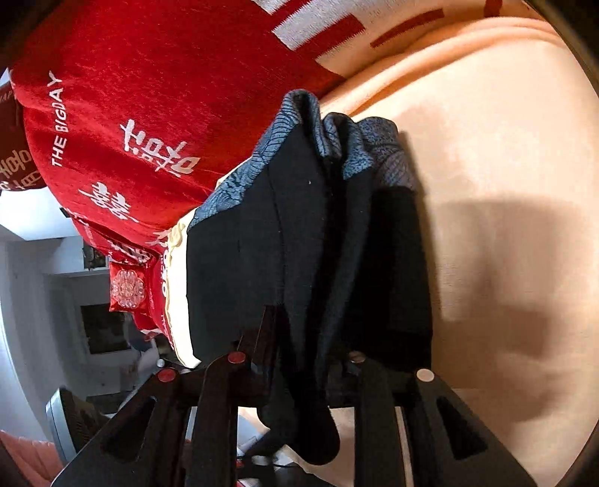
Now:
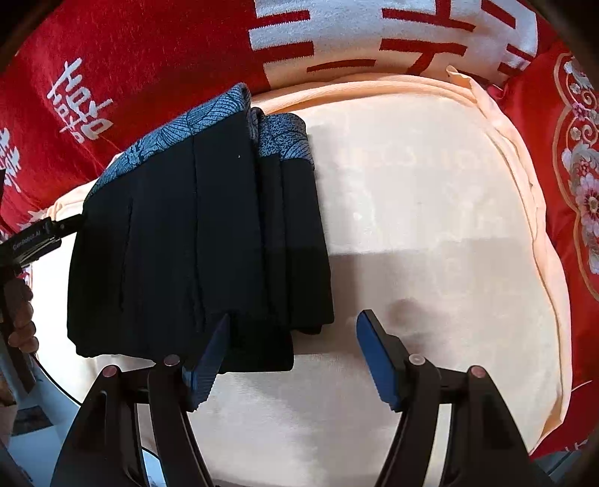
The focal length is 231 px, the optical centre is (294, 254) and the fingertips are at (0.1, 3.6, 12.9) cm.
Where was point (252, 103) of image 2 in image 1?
[323, 107]
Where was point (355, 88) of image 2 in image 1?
[437, 53]
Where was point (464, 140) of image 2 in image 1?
out of view
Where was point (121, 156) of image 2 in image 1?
[219, 190]
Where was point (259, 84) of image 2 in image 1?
[324, 82]
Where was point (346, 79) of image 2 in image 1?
[421, 43]
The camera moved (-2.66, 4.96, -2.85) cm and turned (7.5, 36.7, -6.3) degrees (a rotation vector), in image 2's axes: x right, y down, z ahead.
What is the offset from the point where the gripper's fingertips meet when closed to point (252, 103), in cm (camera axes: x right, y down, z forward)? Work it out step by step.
In image 1: (323, 107)
Lens distortion: too large to triangulate
Depth ≈ 21.6 cm
Right of the camera ≈ -4.7 cm
Down from the camera ≈ -17.0 cm
Offset = (right, down, depth) − fingertips = (-4.7, -17.0, 21.6) − (0.1, 3.6, 12.9) = (-4.8, -20.6, 8.7) cm
If I closed now, would that point be between the fingertips? no
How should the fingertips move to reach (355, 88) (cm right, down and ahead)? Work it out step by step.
In image 1: (437, 53)
Lens distortion: too large to triangulate
Depth ≈ 18.8 cm
Right of the camera ≈ 6.4 cm
Down from the camera ≈ -17.3 cm
Offset = (right, down, depth) − fingertips = (6.4, -17.3, 18.8) − (0.1, 3.6, 12.9) = (6.3, -20.9, 5.9) cm
If I closed now, would that point be between the fingertips? no
